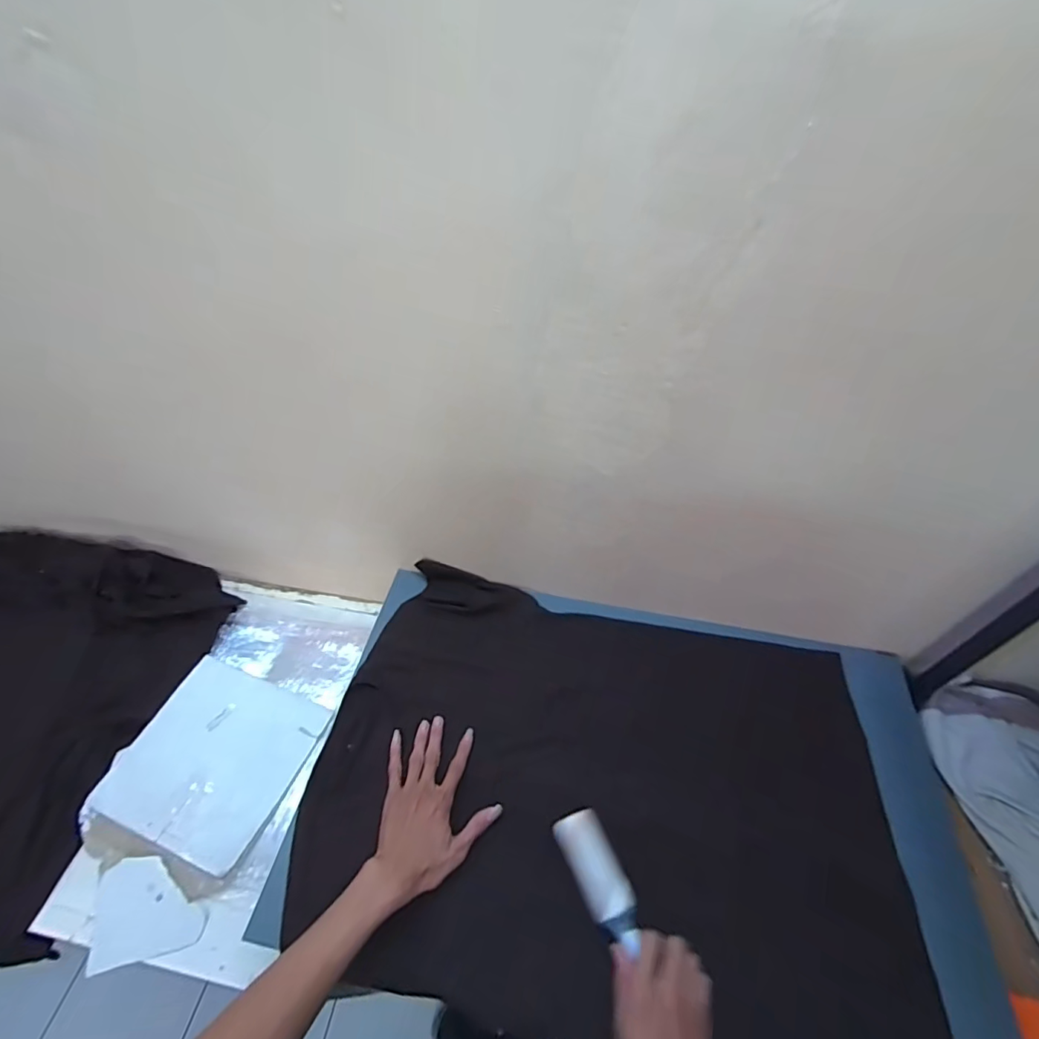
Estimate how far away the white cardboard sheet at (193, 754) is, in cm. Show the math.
Edges: (263, 680), (156, 847)
Actual size ~ 30.6 cm
Size in pixels = sqrt((263 - 156)**2 + (847 - 680)**2) = 198 px
Focal length ~ 510 px
Depth = focal length * actual size / size in pixels = 510 * 30.6 / 198 = 78.8 cm
